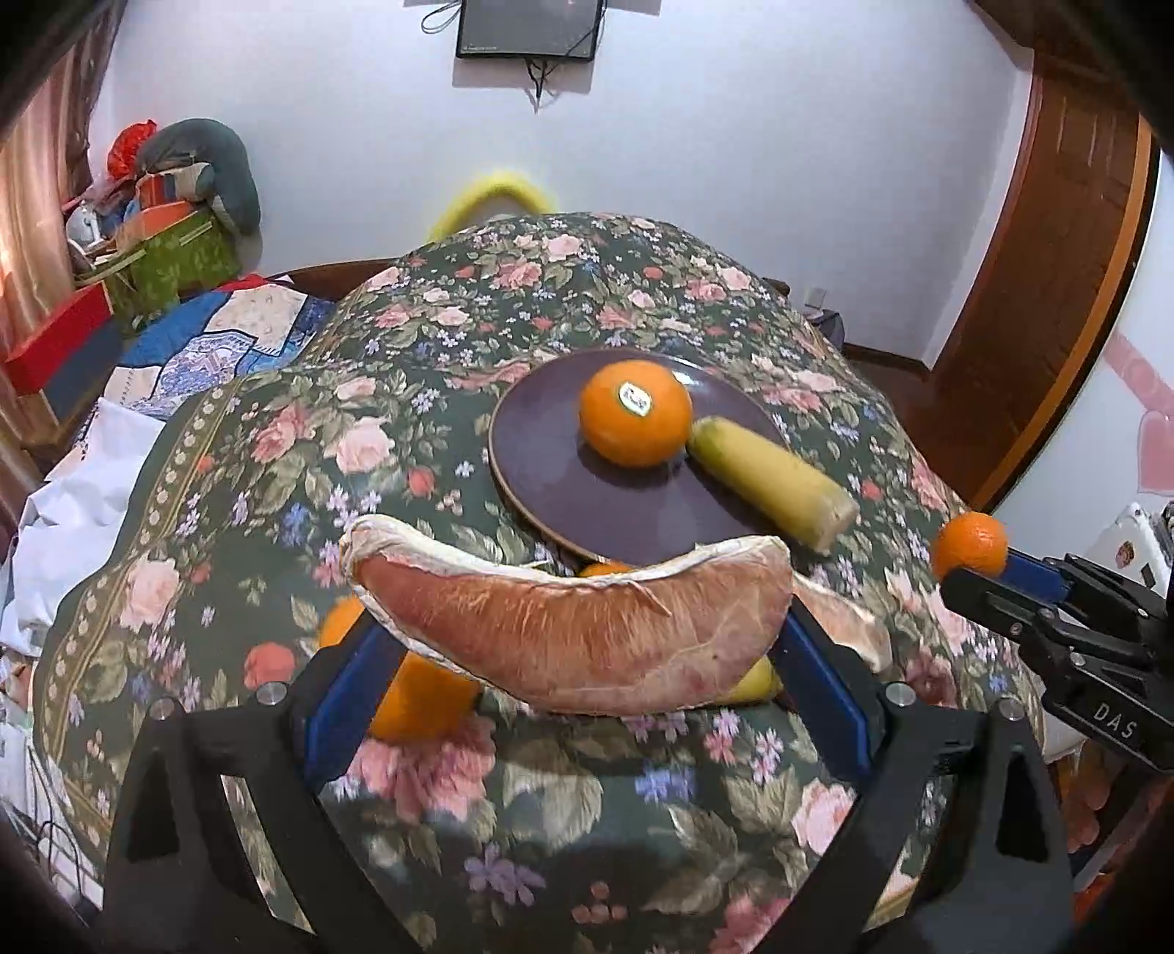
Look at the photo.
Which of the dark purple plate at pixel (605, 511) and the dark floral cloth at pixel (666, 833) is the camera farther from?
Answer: dark purple plate
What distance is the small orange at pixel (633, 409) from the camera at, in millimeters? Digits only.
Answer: 236
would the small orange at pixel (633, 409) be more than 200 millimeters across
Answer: No.
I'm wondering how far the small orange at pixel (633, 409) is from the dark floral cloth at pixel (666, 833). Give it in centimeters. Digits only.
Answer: 20
